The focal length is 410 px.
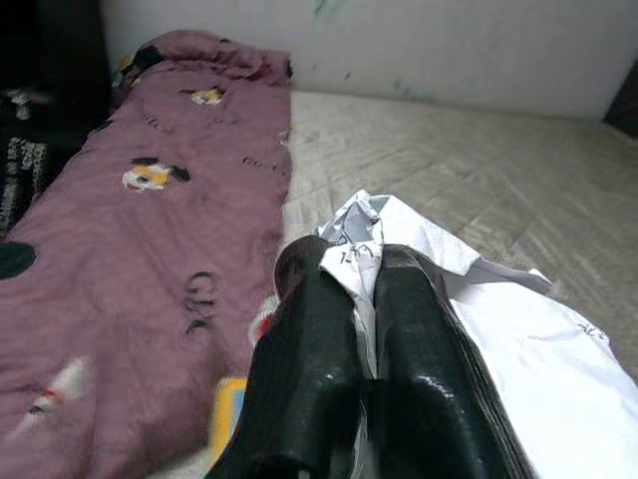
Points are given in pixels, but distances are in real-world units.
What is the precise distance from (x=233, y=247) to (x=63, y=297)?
0.222m

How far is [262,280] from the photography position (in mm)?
555

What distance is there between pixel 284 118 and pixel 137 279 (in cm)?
68.6

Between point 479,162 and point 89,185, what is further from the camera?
point 479,162

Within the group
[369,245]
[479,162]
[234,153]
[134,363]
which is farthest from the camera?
[479,162]

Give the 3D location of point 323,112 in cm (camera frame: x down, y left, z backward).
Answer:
(-37.7, -1.6, -123.0)

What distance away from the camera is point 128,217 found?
651mm

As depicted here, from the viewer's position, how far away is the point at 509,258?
2.404 feet

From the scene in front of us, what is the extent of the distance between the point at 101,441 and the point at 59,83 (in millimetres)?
987

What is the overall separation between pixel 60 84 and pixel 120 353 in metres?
0.905

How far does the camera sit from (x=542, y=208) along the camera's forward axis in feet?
3.001

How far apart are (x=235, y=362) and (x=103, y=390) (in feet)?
0.440

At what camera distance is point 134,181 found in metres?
0.746

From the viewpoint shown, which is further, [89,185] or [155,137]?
[155,137]

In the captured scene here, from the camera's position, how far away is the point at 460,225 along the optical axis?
0.805m

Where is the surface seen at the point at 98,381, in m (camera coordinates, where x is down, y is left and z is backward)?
(0.134, 0.204, -0.377)

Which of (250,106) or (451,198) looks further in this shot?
(250,106)

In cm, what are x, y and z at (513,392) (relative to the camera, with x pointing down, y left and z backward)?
(3.3, -4.2, -8.7)

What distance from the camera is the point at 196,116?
1.003 meters

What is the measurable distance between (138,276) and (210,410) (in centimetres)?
22.5

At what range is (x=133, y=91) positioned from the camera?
110.8 cm

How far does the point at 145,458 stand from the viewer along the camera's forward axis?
348mm

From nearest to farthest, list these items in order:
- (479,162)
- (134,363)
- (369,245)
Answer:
(369,245)
(134,363)
(479,162)
